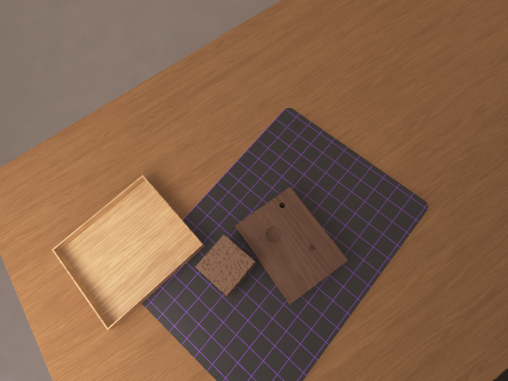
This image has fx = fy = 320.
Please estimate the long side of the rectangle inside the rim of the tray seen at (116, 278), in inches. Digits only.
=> 7.5
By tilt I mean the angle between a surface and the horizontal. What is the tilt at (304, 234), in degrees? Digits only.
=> 0
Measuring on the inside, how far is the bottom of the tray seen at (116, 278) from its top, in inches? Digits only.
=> 0.7
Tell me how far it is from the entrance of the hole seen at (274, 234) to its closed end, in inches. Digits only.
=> 0.2
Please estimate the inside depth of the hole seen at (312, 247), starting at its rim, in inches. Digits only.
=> 0.2
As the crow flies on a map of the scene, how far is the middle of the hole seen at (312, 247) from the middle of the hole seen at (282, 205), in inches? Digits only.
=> 3.4
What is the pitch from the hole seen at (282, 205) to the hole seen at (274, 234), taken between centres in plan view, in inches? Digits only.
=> 2.1
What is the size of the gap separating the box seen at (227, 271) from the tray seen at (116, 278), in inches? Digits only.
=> 0.8
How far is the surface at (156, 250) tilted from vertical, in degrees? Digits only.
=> 90
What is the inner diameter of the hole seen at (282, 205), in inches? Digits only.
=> 0.4
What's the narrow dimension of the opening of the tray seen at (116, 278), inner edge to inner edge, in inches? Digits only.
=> 6.6
